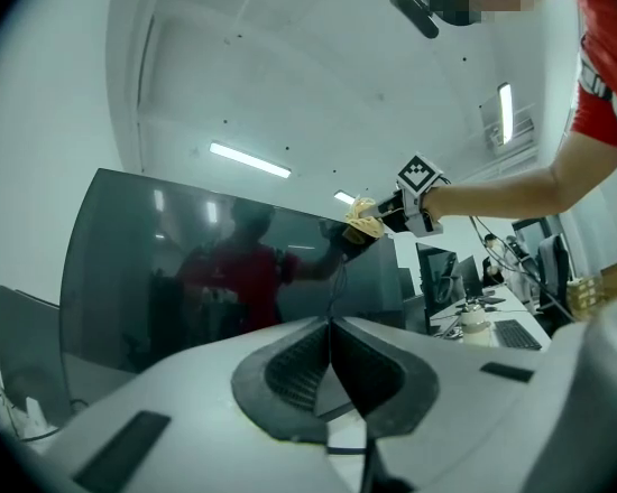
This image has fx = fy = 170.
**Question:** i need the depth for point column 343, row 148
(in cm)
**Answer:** Roughly 268.2 centimeters.

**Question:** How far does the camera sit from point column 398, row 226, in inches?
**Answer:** Close to 14.5 inches.

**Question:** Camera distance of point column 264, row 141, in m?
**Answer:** 2.495 meters, roughly.

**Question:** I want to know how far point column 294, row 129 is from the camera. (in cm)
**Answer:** Estimated at 231.9 centimeters.

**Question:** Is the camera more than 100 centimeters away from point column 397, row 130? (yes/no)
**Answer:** Yes

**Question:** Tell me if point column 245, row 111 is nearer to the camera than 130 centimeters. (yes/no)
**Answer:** No

